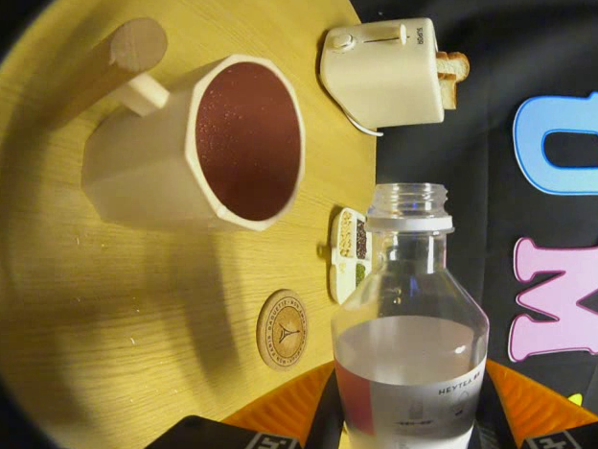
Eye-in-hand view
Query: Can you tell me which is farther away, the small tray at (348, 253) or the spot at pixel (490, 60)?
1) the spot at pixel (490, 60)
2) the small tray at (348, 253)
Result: 1
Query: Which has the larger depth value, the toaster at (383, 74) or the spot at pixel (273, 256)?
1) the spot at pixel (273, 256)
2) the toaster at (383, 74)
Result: 2
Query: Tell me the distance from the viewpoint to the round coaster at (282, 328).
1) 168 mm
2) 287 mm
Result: 2
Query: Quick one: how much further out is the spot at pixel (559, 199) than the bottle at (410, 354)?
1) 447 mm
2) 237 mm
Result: 1
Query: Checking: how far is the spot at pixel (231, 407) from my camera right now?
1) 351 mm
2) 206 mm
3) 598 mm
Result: 2
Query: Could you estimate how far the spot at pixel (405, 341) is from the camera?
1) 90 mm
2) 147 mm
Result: 1
